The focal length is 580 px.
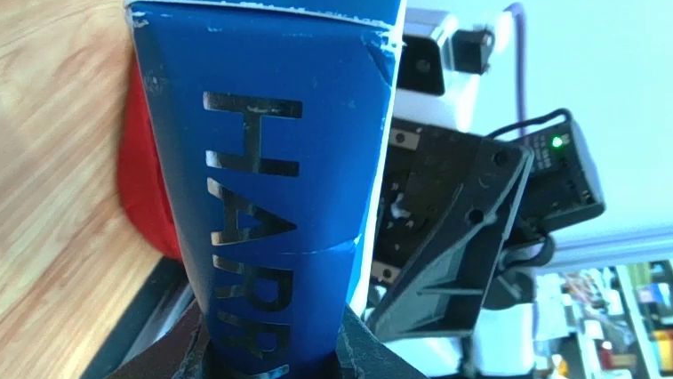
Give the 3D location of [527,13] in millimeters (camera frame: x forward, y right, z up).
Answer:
(640, 197, 182)

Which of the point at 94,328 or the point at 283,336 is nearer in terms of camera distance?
the point at 283,336

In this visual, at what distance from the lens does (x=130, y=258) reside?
42.6 centimetres

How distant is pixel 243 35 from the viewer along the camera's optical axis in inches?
2.63

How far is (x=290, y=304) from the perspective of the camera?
9.2 cm

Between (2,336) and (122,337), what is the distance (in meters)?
0.103

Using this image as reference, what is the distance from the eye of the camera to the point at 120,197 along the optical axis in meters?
0.428

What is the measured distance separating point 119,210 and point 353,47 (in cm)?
39.7

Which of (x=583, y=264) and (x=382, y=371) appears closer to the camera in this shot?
(x=382, y=371)

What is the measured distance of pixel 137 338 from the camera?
415 mm

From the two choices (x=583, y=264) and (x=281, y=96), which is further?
(x=583, y=264)

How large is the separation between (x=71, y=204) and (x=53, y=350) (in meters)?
0.100

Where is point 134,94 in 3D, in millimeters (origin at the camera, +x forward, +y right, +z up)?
(453, -162, 76)

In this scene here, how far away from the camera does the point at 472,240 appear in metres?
0.299

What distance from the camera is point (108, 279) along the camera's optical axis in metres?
0.400

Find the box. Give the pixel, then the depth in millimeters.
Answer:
[273,133], 74 millimeters

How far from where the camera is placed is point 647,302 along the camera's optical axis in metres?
4.301

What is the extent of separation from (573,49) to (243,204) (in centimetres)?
65.0
